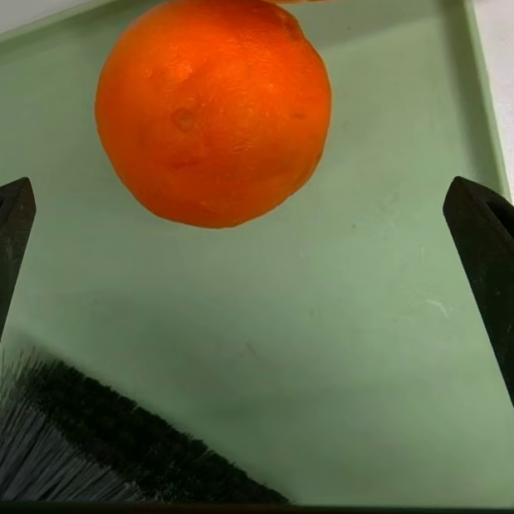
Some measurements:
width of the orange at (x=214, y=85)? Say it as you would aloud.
Sixty-six millimetres
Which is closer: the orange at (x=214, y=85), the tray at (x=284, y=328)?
The orange
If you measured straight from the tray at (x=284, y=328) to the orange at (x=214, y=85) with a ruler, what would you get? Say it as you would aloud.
One hundred twenty-six millimetres
